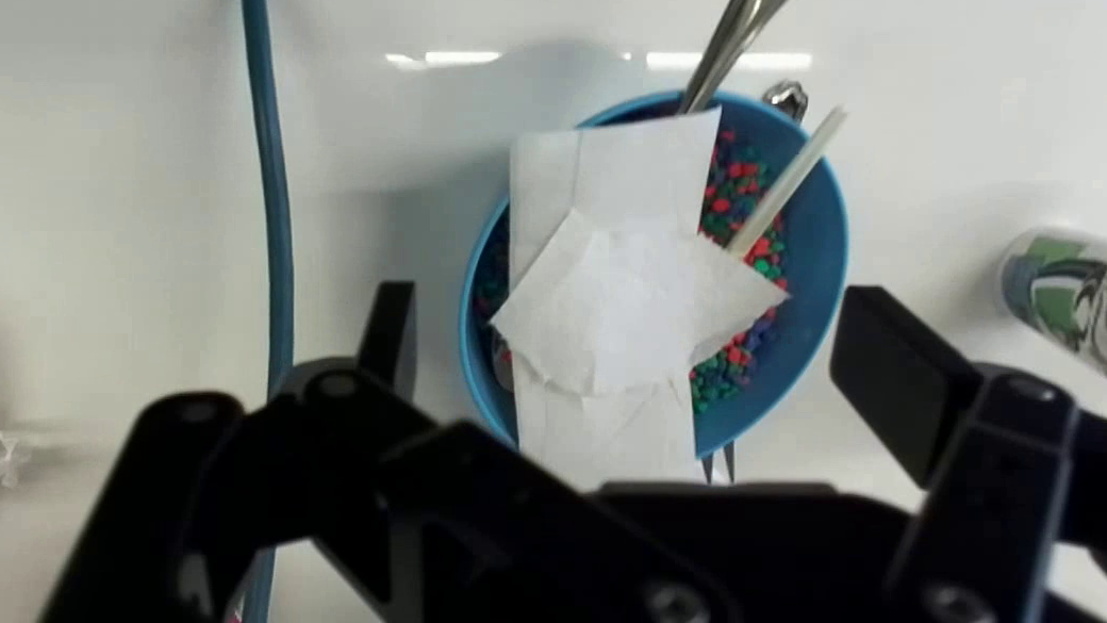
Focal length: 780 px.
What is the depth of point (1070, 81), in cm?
42.3
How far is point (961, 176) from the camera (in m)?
0.426
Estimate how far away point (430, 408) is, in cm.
38.1
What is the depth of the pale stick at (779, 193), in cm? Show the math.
Actual size ≈ 7.7 cm
Opposite edges: (734, 256), (843, 107)
Size in pixels = sqrt((843 - 734)^2 + (256 - 107)^2) = 185 px
Distance from the camera = focal length * actual size / size in pixels = 780 * 7.7 / 185 = 32.5 cm
